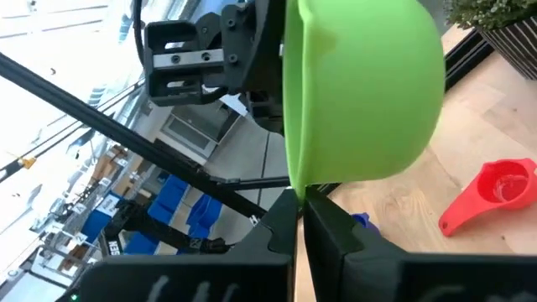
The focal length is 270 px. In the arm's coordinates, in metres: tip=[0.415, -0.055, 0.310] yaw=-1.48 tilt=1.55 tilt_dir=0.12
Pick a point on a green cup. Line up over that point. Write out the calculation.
Green cup: pixel (364, 70)
Spot straight below the gripper: below the image
Offset right in the image ≈ 0.054 m
Offset up in the image ≈ 0.005 m
Image right, in the arm's axes = (cos(yaw), sin(yaw)) = (cos(-1.48), sin(-1.48)) = (0.091, -0.996)
Image up, in the arm's axes = (-sin(yaw), cos(yaw)) = (0.996, 0.091)
Move = offset right · image right + offset up · image up = 0.054 · (0.091, -0.996) + 0.005 · (0.996, 0.091) = (0.010, -0.053) m
Target = tip + move = (0.415, -0.055) + (0.010, -0.053) = (0.425, -0.108) m
Length of the move = √(0.010² + (-0.053)²) = 0.054 m
Lined up to begin with (within 0.02 m)? 0.054 ≥ 0.02, so no
